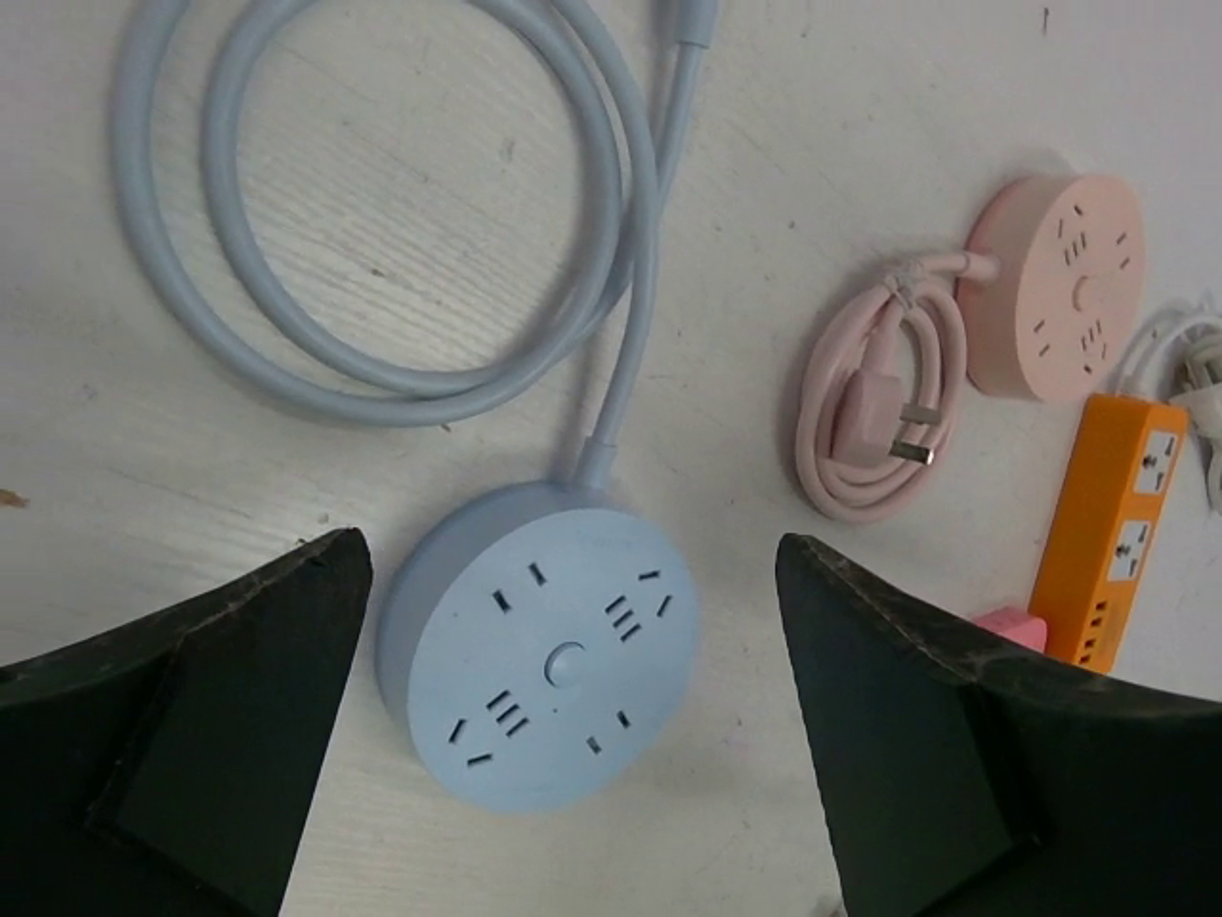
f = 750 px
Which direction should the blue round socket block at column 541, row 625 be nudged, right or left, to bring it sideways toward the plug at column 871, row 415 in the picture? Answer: right
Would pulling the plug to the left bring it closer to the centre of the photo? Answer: yes
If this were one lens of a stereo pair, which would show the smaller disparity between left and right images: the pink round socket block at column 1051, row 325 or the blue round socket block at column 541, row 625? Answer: the pink round socket block
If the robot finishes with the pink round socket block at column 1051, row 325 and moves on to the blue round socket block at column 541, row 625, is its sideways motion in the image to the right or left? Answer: left
